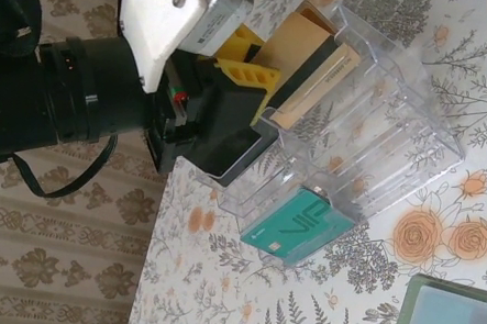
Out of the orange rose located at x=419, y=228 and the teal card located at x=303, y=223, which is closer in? orange rose
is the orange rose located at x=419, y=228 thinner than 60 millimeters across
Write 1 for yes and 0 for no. 1
